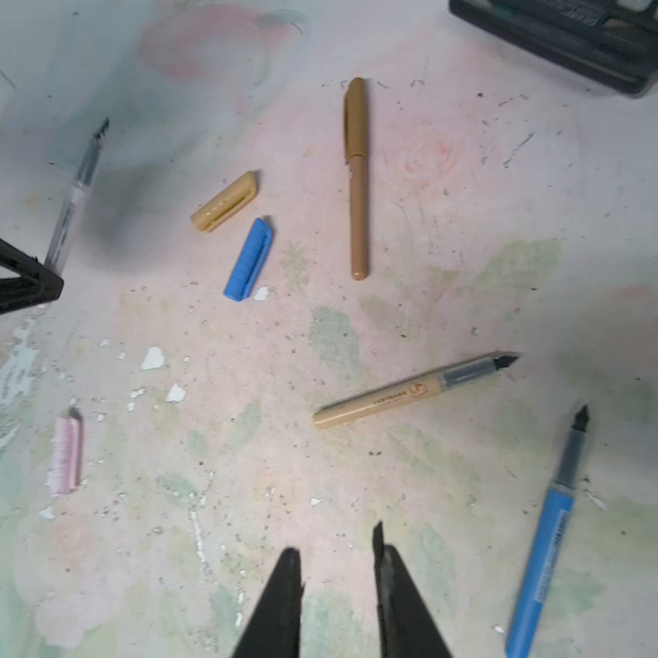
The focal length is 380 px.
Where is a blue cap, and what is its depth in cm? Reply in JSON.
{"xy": [259, 240], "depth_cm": 27.0}
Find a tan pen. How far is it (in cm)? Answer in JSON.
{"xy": [355, 103], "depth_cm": 26.3}
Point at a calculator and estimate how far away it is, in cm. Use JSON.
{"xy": [616, 40], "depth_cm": 20.0}
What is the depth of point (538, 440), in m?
0.202
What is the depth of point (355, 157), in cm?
25.6
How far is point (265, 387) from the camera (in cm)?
25.8
